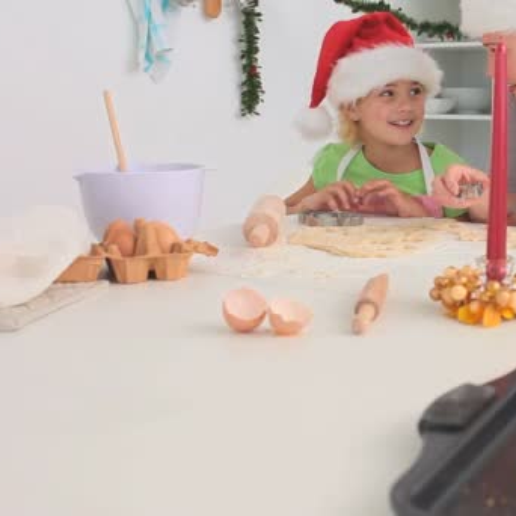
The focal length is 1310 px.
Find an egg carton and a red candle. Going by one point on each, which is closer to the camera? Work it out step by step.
Egg carton: at (136, 264), depth ≈ 163.4 cm
Red candle: at (497, 172), depth ≈ 144.0 cm
Comparison: 144.0 < 163.4
Answer: red candle
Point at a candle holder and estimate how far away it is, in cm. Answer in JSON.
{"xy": [494, 269], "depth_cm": 146.3}
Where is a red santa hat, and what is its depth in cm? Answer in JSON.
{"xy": [364, 67], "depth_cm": 245.9}
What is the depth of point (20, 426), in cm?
116.2
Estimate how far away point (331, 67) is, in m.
2.563
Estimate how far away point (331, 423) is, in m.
1.163
